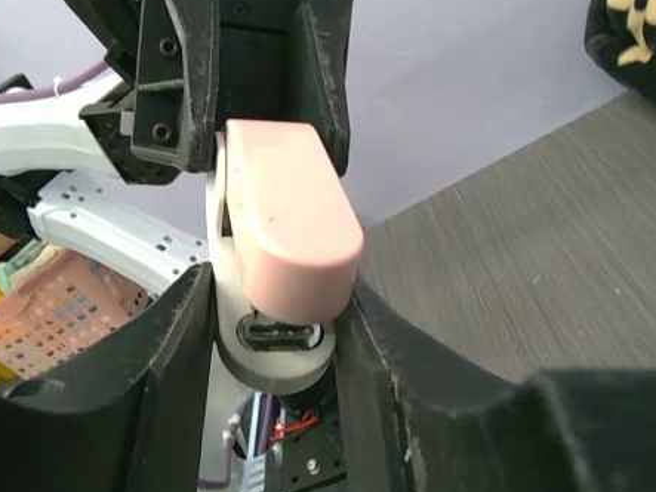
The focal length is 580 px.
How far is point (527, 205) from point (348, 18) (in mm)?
461

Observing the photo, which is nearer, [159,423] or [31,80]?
[159,423]

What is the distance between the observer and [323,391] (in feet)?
1.729

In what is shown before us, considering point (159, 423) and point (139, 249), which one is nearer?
point (159, 423)

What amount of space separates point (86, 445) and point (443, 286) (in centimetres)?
54.6

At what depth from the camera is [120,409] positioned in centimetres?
6.2

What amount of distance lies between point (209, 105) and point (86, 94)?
279 millimetres

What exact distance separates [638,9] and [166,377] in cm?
60.3

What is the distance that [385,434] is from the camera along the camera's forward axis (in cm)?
8.0

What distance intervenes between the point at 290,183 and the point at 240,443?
19.58 inches

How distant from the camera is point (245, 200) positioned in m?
0.115

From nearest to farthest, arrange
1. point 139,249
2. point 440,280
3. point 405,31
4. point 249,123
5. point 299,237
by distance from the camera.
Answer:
point 299,237 < point 249,123 < point 139,249 < point 440,280 < point 405,31

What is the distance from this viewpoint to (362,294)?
12.2cm

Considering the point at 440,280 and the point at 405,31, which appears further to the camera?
the point at 405,31

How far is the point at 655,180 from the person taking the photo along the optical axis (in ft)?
1.735

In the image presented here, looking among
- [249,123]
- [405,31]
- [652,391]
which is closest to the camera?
[652,391]

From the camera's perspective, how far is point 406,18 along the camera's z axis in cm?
65.5

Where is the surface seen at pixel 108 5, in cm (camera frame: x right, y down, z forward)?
(-10.5, -11.5, 26.4)

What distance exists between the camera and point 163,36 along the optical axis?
0.195 meters

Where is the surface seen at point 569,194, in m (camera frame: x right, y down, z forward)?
(0.232, -0.050, 0.577)

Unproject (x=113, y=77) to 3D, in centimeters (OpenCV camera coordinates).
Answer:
(-14.3, -11.2, 37.1)

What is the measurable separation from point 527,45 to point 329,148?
0.607 m

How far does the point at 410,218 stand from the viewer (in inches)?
27.84
